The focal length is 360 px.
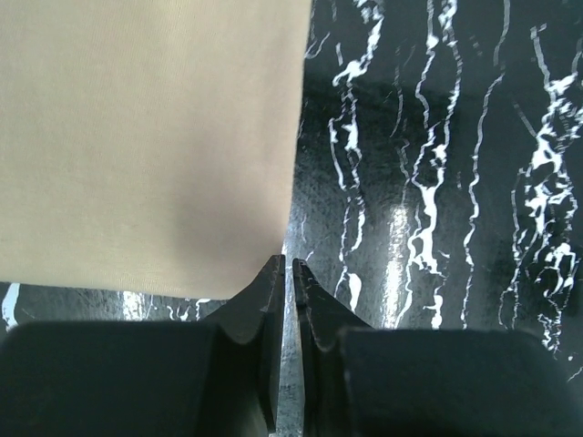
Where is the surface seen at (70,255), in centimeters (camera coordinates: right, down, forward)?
(-11.8, 1.8, 18.7)

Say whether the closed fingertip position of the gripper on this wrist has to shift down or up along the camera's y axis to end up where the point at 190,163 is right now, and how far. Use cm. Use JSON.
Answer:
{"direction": "up", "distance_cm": 5.1}

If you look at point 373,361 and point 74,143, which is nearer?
point 373,361

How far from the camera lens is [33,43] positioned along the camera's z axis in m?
0.157

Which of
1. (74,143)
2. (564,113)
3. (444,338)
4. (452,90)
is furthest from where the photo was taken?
(564,113)

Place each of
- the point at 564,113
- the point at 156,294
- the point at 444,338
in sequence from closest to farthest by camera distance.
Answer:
the point at 444,338
the point at 156,294
the point at 564,113

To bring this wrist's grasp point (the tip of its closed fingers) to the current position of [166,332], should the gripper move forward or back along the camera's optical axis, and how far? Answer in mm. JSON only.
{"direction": "back", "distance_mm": 110}

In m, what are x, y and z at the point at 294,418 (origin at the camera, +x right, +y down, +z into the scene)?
(0.001, 0.137, 0.246)

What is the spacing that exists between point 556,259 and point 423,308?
4.90 inches

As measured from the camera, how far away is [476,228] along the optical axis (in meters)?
0.257

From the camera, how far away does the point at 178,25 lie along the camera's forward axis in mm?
173

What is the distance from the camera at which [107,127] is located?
0.175 m

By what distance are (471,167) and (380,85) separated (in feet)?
0.293

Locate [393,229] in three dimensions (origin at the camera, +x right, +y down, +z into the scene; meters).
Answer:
(0.068, 0.005, 0.239)

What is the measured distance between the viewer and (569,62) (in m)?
0.251

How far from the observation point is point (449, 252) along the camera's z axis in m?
0.254

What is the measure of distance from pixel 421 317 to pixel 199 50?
0.739 feet

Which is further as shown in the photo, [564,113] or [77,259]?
[564,113]

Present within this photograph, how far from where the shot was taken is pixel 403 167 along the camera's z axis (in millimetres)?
232

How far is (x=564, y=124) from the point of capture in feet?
0.853

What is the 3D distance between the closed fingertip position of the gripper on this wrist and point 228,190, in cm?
7.1

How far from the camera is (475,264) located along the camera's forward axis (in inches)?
10.33

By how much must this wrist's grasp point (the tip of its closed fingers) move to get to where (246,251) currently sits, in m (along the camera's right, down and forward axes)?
(-0.026, -0.001, 0.067)

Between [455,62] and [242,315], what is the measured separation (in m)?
0.223

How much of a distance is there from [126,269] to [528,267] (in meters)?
0.290

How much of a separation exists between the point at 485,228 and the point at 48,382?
0.280m

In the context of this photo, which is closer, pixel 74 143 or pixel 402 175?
pixel 74 143
